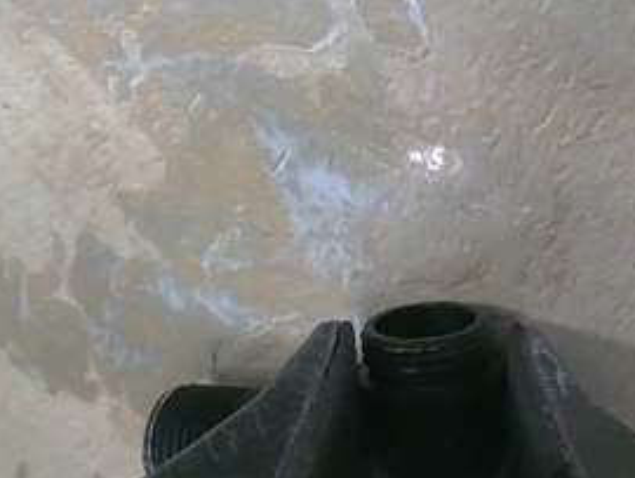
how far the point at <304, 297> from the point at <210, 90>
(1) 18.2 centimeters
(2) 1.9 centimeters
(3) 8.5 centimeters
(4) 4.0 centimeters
(4)
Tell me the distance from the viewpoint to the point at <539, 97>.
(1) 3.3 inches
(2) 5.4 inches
(2)
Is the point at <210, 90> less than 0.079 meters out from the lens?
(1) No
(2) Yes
(1)
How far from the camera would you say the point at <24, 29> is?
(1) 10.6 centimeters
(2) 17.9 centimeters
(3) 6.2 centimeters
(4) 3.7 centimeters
(2)
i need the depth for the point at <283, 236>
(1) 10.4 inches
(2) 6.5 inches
(2)
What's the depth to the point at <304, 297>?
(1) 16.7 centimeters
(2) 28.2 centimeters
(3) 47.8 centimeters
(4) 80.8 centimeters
(1)
